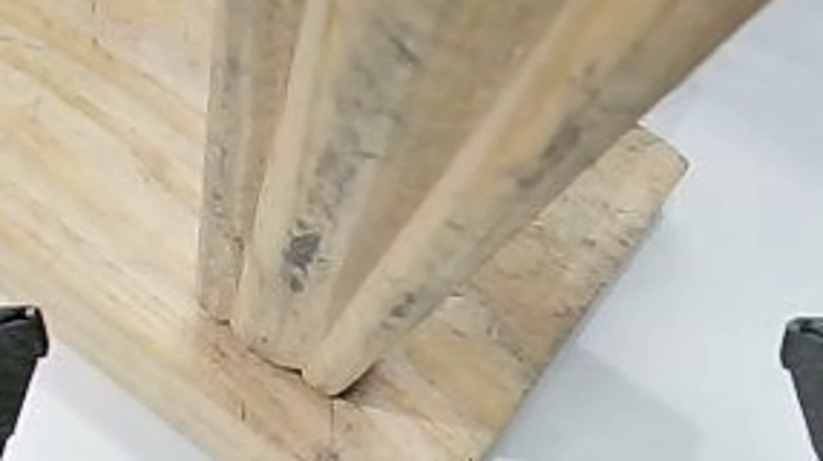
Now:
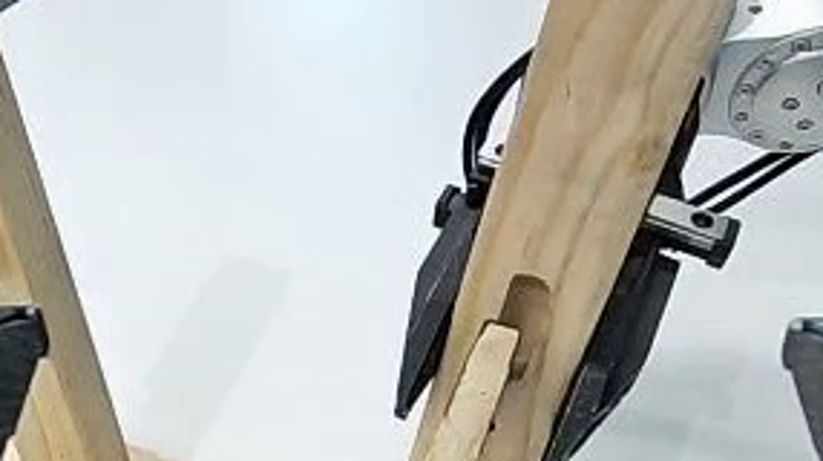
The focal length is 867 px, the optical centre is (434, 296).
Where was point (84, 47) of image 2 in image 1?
out of view
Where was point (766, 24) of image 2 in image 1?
out of view
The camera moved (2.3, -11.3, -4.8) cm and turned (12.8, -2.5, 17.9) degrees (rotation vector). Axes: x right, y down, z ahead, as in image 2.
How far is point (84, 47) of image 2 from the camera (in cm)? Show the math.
In image 1: out of view, so can't triangulate
Depth by eye ≈ 59.0 cm
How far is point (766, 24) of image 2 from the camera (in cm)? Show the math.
In image 1: out of view, so can't triangulate
Depth by eye ≈ 27.9 cm
